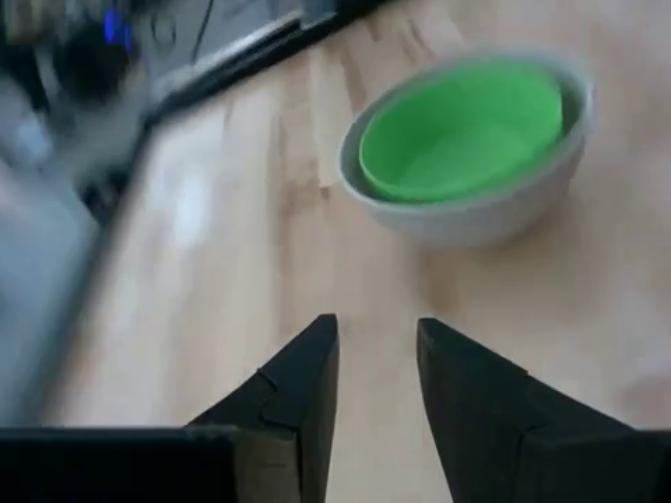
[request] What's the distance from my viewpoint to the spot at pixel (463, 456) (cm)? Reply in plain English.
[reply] It's 7.7 cm away.
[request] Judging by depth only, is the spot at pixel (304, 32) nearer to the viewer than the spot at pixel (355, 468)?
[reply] No.
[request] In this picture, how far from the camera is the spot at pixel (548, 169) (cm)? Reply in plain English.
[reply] Looks like 21.7 cm.
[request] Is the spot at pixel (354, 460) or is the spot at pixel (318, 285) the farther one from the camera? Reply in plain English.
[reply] the spot at pixel (318, 285)
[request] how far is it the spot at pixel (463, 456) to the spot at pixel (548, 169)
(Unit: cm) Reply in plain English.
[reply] Straight line: 17.8 cm.
